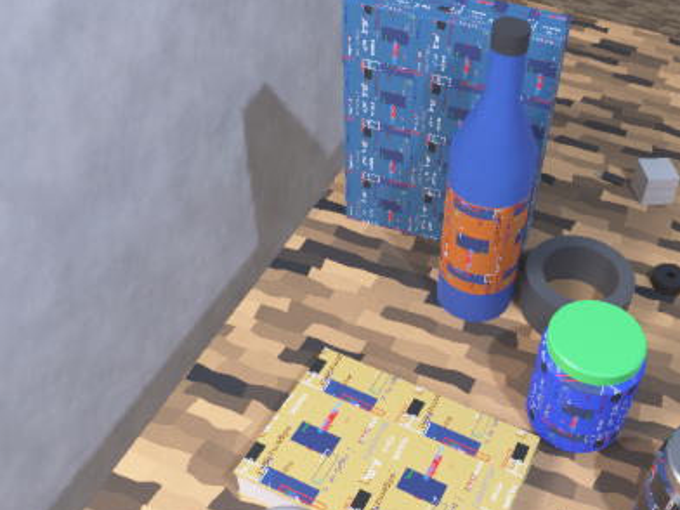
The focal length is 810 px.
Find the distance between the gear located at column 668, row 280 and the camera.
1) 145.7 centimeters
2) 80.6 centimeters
2
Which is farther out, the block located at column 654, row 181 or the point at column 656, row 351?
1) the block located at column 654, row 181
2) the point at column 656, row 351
1
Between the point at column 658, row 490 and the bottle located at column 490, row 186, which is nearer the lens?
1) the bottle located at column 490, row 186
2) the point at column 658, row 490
2
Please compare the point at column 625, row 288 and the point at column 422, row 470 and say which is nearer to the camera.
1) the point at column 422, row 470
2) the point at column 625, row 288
1
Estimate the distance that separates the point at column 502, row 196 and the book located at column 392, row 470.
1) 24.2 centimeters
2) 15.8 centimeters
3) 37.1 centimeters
1
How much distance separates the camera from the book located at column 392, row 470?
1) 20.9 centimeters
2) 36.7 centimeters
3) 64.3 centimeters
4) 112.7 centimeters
3
